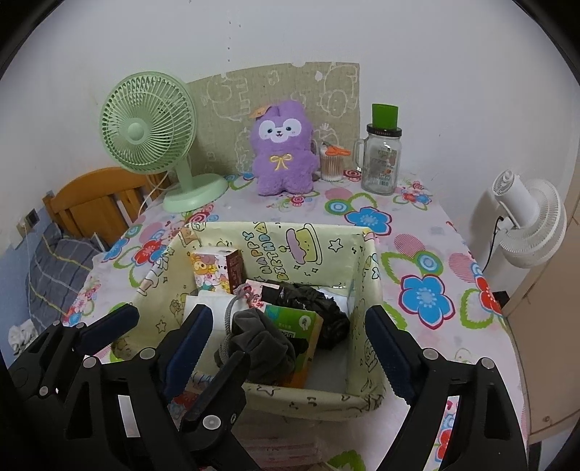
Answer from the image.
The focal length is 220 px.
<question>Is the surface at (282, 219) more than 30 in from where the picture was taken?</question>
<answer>no</answer>
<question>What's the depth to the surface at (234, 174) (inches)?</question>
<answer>Around 23.1 in.</answer>
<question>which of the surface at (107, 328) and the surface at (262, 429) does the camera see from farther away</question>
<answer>The surface at (262, 429).</answer>
